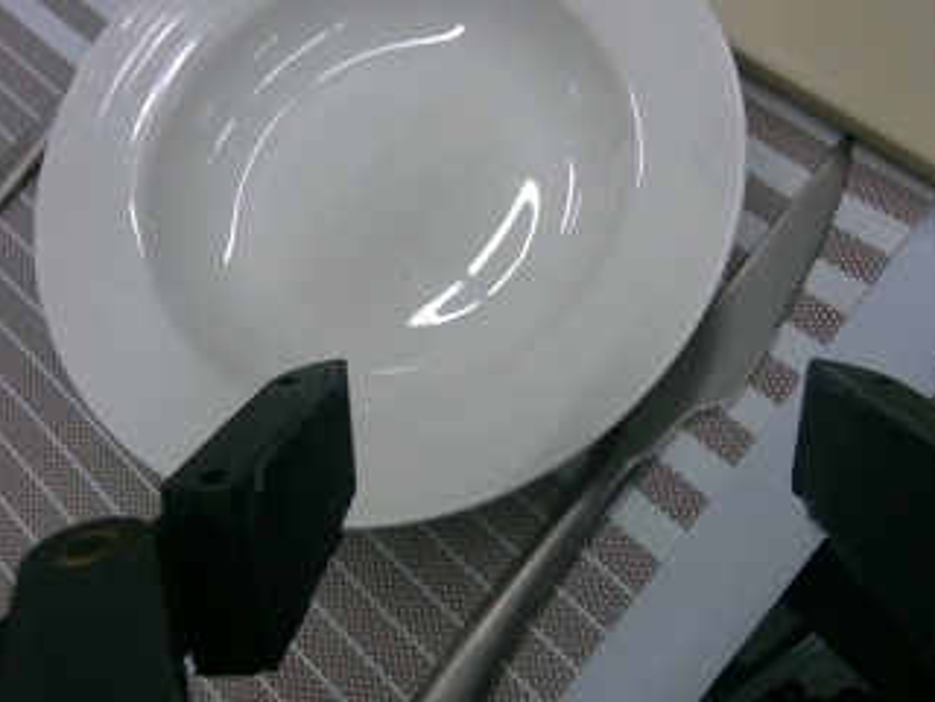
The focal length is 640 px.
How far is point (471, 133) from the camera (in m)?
0.22
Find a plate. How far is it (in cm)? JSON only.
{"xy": [404, 185], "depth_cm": 21.9}
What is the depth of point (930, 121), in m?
0.20
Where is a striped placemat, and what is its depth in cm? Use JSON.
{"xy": [18, 469], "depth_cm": 21.5}
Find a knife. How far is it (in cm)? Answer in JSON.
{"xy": [702, 381], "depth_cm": 19.1}
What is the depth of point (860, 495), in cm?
8.3
